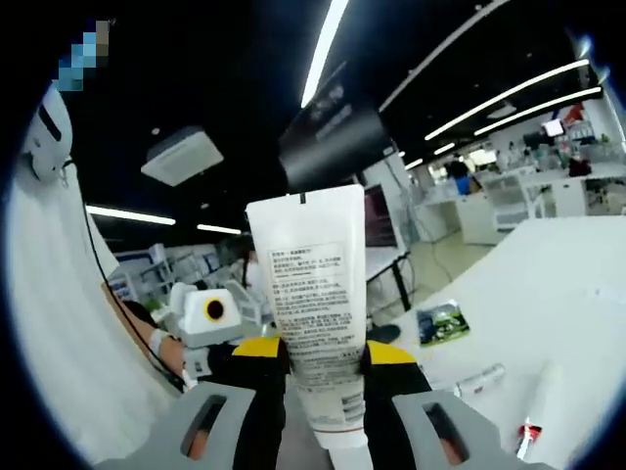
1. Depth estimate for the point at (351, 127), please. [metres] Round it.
about 0.55 m
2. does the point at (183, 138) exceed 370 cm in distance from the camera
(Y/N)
N
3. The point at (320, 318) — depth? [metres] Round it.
about 0.10 m
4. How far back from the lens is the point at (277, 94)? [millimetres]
about 1954 mm
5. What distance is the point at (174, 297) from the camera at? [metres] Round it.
about 0.19 m
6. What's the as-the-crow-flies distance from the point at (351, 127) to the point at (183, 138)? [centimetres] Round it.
about 213 cm
